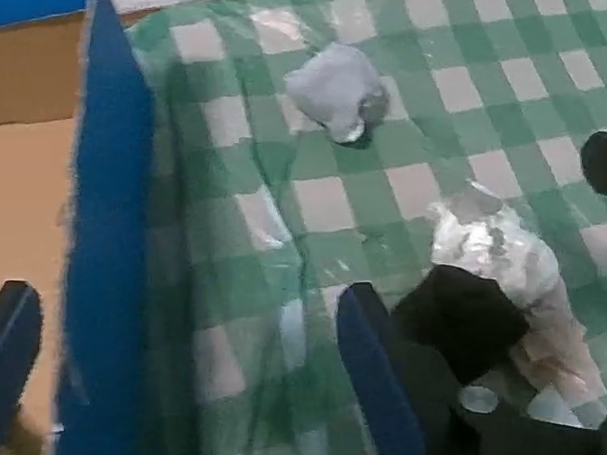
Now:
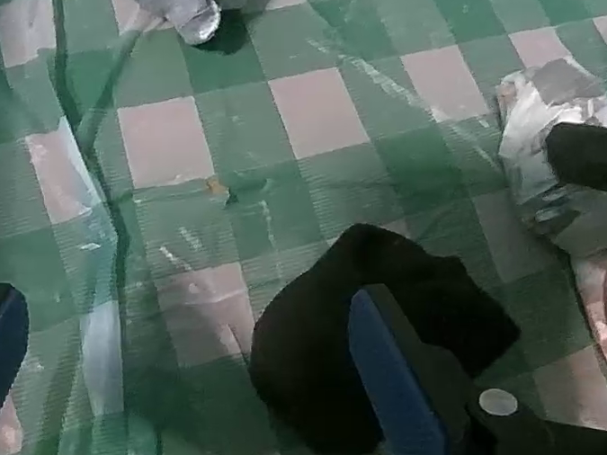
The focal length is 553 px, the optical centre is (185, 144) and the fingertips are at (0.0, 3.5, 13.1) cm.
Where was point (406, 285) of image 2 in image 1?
[462, 302]
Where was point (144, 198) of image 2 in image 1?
[313, 238]
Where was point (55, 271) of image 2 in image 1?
[260, 280]
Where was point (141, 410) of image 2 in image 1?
[316, 366]
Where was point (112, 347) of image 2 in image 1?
[298, 327]
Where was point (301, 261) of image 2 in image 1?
[408, 282]
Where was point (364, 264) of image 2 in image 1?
[436, 288]
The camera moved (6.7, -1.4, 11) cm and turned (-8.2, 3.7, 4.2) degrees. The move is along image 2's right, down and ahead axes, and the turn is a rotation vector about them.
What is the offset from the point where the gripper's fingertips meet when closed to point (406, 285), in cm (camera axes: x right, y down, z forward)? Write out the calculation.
Match in image 1: (462, 302)
Lens distortion: too large to triangulate
Estimated depth ≈ 13.5 cm
Right of the camera ≈ 5.9 cm
Down from the camera ≈ 3.7 cm
Offset = (right, down, depth) - fingertips = (5.9, 3.7, 13.5) - (0.0, 3.5, 13.1) = (5.9, 0.2, 0.4) cm
Between the fingers? no
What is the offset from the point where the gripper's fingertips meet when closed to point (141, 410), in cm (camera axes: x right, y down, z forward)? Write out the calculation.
Match in image 1: (316, 366)
Lens distortion: too large to triangulate
Estimated depth ≈ 15.4 cm
Right of the camera ≈ -1.3 cm
Down from the camera ≈ 8.1 cm
Offset = (right, down, depth) - fingertips = (-1.3, 8.1, 15.4) - (0.0, 3.5, 13.1) = (-1.3, 4.6, 2.3) cm
Between the fingers? no
